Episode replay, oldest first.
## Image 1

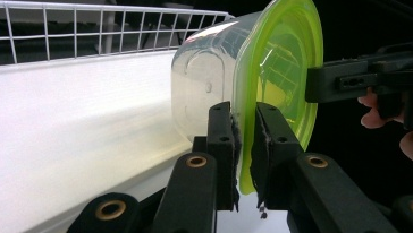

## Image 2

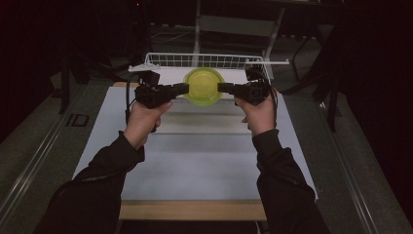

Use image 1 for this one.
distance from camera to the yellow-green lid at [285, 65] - 6.1 inches
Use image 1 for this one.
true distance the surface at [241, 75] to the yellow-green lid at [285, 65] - 2.7 inches
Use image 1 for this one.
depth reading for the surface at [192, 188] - 2.4 inches
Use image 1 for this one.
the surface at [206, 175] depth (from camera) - 2.6 inches
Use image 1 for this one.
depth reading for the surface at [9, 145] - 6.5 inches
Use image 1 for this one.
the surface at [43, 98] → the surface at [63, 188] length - 3.6 inches
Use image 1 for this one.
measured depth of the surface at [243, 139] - 4.0 inches
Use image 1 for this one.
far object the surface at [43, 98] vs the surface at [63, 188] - the surface at [43, 98]
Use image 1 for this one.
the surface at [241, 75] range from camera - 3.9 inches
